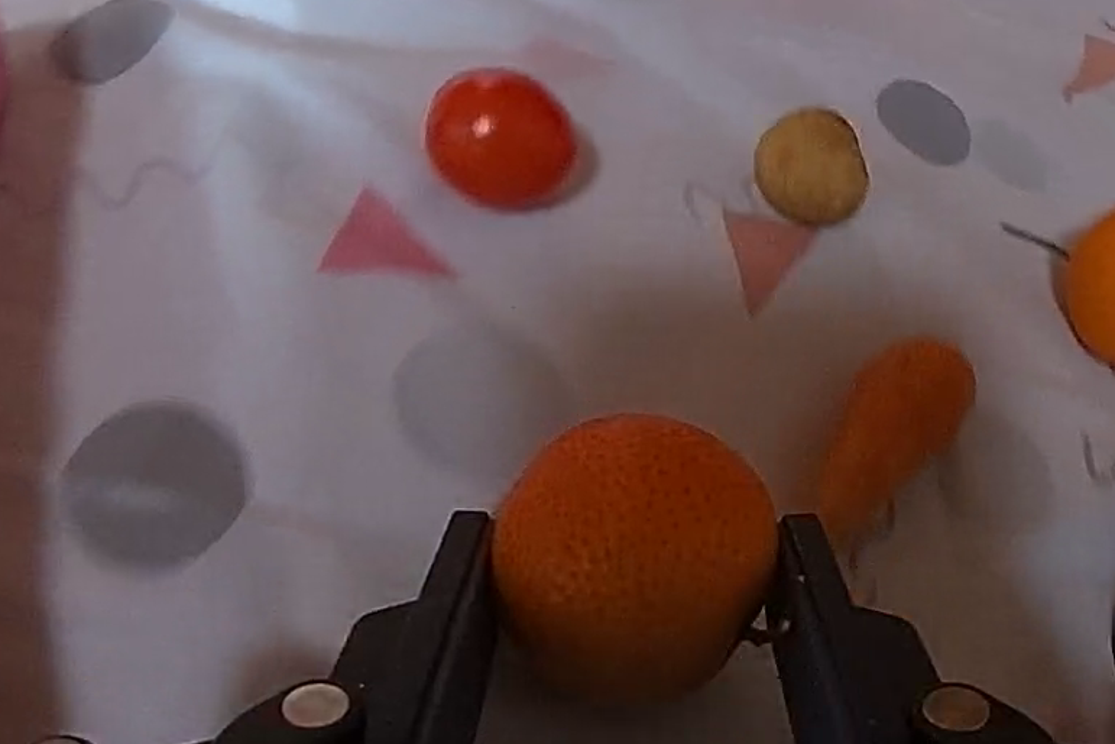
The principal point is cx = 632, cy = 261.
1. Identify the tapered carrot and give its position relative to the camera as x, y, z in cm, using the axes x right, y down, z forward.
(4.7, 2.3, 15.2)
